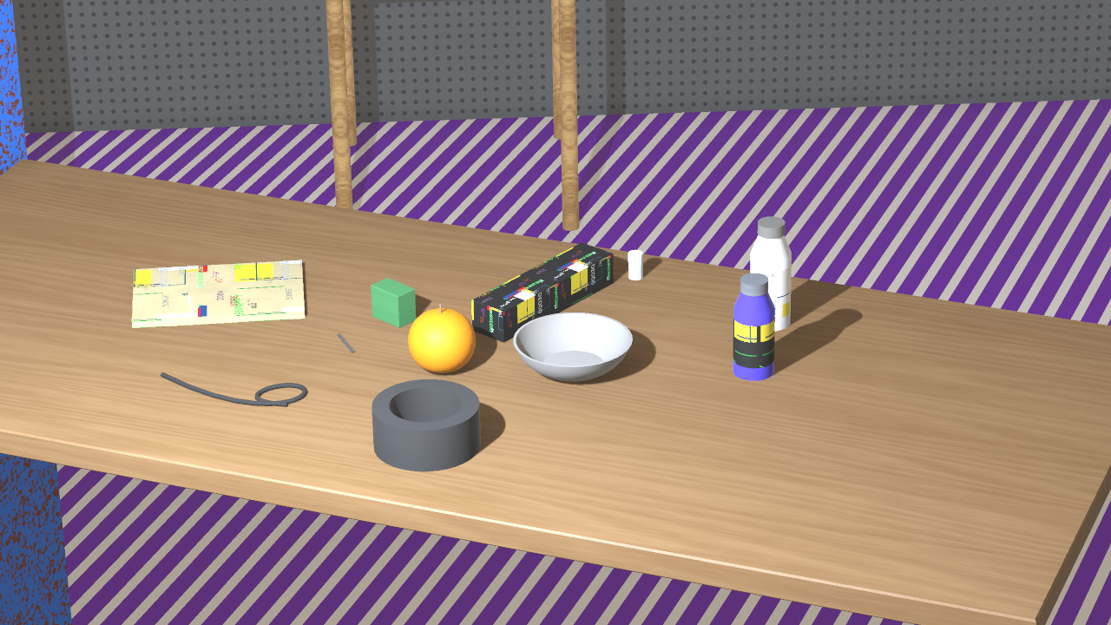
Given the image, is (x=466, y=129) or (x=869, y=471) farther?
(x=466, y=129)

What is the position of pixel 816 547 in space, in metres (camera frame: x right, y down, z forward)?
(0.255, 0.230, 3.307)

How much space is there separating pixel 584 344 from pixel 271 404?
353mm

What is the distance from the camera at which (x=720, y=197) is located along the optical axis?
5.81 meters

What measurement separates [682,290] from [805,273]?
1.75 metres

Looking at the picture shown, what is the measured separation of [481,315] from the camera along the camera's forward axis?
12.187ft

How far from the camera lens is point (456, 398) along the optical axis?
11.499 feet

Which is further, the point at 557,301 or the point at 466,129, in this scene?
the point at 466,129

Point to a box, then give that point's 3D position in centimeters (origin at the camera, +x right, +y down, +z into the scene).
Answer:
[542, 291], at (-1.4, -2.4, 373.4)

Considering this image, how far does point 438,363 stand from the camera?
142.27 inches

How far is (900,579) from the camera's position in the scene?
3.25 m

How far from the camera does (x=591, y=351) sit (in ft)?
12.06

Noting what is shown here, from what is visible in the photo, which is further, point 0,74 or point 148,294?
point 0,74

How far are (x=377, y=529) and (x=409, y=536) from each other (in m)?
0.05

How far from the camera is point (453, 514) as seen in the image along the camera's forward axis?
3.38m

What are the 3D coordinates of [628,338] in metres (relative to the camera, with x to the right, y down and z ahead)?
(0.079, 0.029, 3.637)

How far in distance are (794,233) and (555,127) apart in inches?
22.46

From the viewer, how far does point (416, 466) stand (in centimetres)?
345.3
